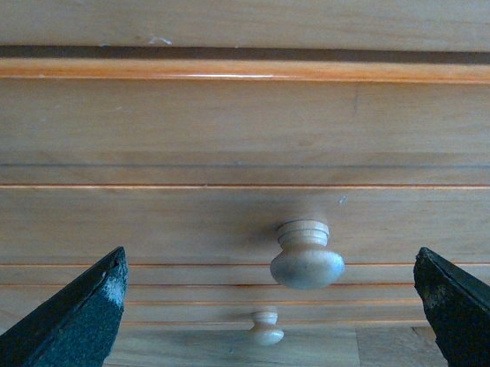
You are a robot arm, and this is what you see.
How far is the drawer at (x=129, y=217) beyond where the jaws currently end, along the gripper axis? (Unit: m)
0.017

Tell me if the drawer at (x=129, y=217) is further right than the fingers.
No.

